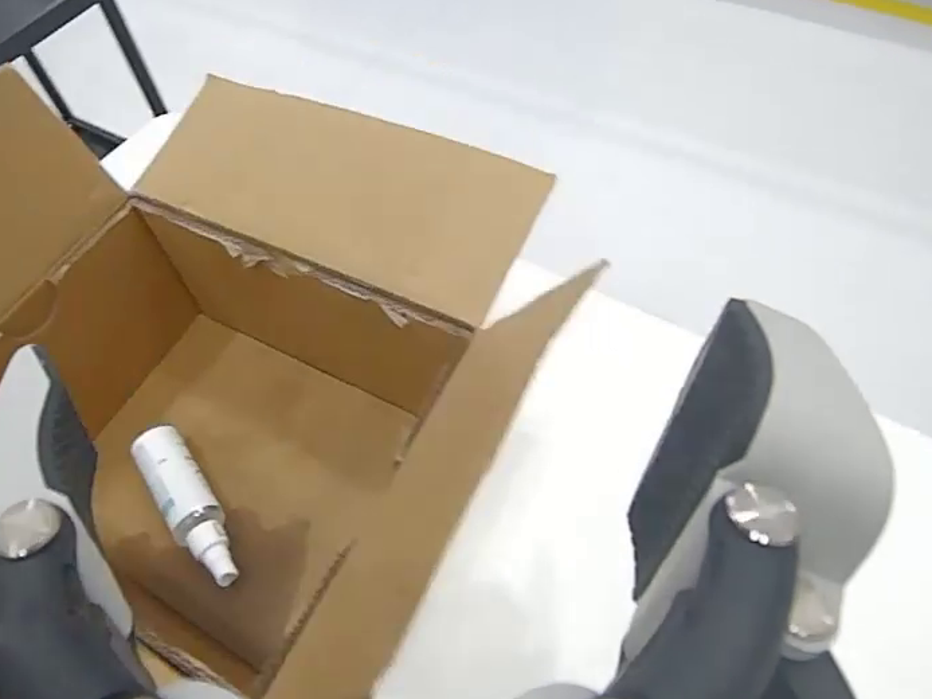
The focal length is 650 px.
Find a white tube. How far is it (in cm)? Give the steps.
Pixel: (190, 508)
Edge pixels: (149, 431), (228, 583)
Span in the image = sqrt((228 - 149)^2 + (583 - 431)^2) = 171 px
Physical span: about 12.8 cm
Distance = focal length * physical span / span in the image = 650 * 12.8 / 171 = 48.7 cm
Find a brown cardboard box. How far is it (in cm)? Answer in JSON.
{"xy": [292, 292], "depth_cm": 47.4}
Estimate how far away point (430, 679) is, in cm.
41.8
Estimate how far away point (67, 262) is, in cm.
47.3
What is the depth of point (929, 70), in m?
1.634
